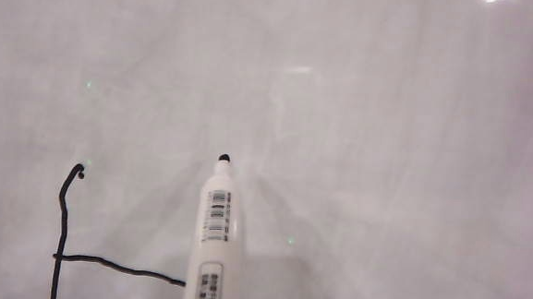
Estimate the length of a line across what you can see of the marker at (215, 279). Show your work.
Real size ≈ 1.3 cm
Endpoints: (186, 278), (238, 281)
Size in the image = √((238 − 186)² + (281 − 278)²) = 52 px
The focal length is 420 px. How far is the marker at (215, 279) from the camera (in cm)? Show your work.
Depth = focal length × real size ÷ size in the image = 420 × 1.3 ÷ 52 = 10.5 cm
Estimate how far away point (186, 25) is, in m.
0.175
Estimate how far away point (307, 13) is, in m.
0.170
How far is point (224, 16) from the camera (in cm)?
17.3
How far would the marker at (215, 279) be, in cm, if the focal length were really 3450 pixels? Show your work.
Depth = focal length × real size ÷ size in the image = 3450 × 1.3 ÷ 52 = 86.2 cm
